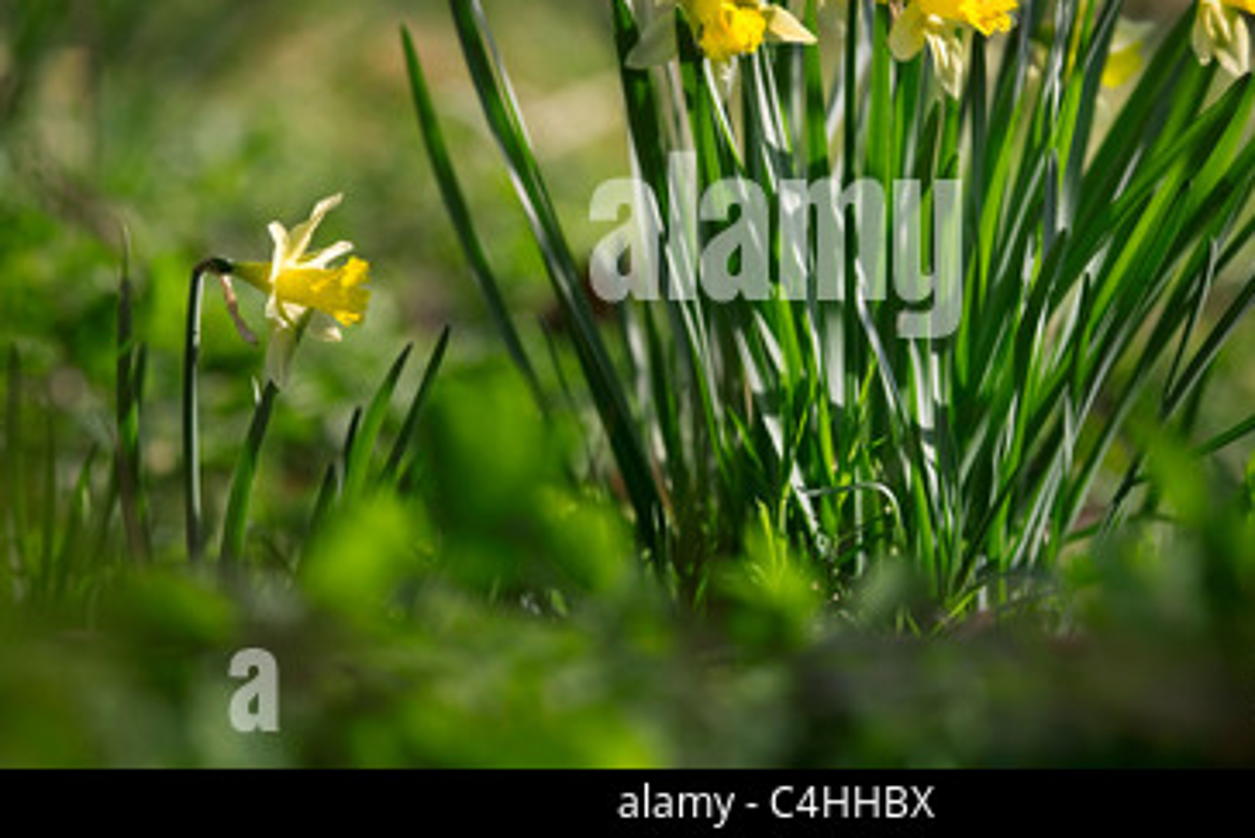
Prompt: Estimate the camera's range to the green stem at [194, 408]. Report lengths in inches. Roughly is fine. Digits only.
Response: 32

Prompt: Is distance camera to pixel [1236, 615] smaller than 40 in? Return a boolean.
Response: true

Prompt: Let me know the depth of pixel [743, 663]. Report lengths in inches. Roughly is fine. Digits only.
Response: 26

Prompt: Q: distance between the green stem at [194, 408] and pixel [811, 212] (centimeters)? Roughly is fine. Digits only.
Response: 23

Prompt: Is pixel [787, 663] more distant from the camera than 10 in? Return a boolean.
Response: true

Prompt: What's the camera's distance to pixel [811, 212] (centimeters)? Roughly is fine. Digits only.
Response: 88

